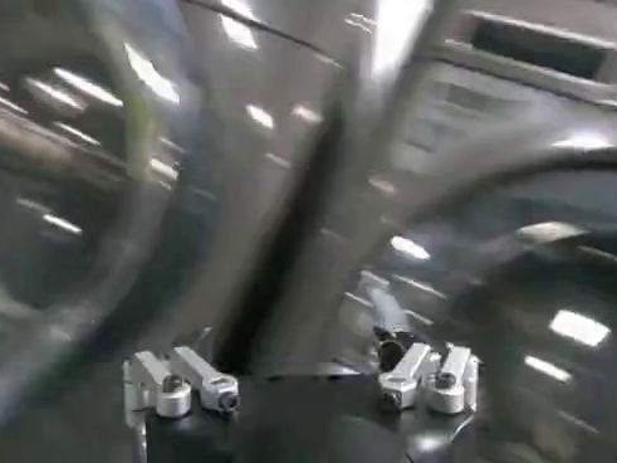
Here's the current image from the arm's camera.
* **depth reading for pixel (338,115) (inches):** 20.4
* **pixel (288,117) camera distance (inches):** 20.1
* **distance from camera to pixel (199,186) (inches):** 19.7
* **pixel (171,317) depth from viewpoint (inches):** 19.6
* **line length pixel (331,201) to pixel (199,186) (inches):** 6.4
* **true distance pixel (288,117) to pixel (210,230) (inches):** 6.6
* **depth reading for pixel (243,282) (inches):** 19.3
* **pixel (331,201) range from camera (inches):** 20.1
